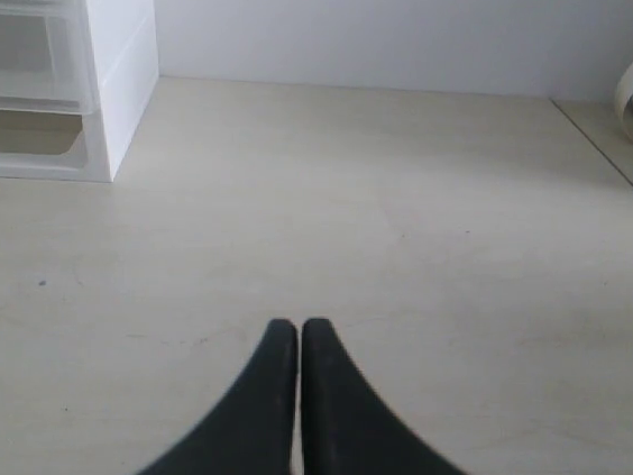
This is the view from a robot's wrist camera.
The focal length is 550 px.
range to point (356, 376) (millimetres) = 93
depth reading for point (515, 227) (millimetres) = 454
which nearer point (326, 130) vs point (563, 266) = point (563, 266)
